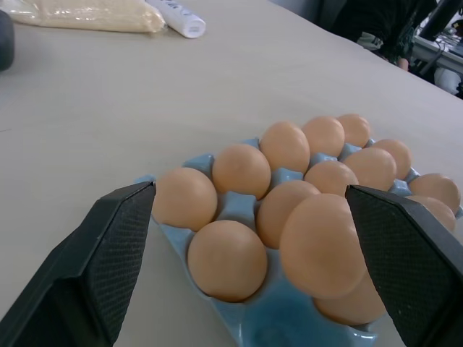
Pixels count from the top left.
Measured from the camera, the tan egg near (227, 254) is 0.14 meters away.
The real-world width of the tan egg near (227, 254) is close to 0.04 meters.
